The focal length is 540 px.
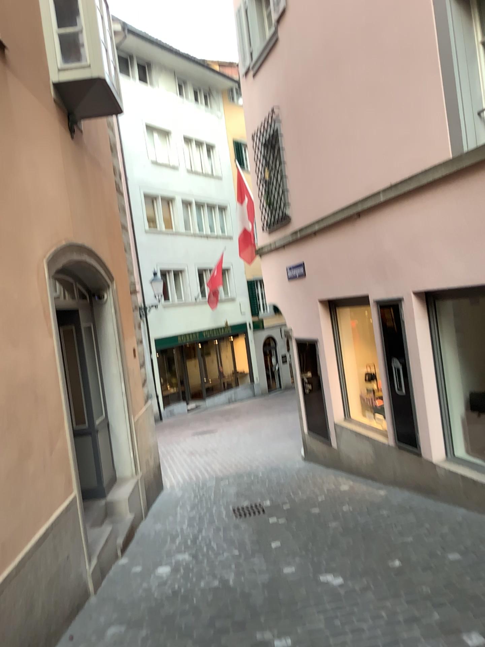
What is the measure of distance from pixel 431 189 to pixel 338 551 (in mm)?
3223

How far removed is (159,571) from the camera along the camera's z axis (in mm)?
4516

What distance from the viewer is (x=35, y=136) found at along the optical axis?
4.24m

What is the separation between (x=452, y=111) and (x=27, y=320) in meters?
3.76

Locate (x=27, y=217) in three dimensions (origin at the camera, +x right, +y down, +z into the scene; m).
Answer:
(-1.57, -0.76, 3.91)

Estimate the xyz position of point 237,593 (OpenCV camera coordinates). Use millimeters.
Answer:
(-44, 1986, 3930)

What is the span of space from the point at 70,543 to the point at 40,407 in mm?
1097

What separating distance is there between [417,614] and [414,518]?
5.63 feet

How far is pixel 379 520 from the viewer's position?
16.4 feet

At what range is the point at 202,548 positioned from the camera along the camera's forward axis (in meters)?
4.97

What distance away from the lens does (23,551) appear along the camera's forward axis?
3049mm

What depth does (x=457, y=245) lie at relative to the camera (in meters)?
4.63

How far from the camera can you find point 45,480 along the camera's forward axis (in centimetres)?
363

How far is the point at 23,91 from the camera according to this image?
161 inches

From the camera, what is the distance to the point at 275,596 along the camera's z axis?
150 inches

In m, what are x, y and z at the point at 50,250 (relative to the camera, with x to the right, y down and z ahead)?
(-1.59, -0.59, 4.43)
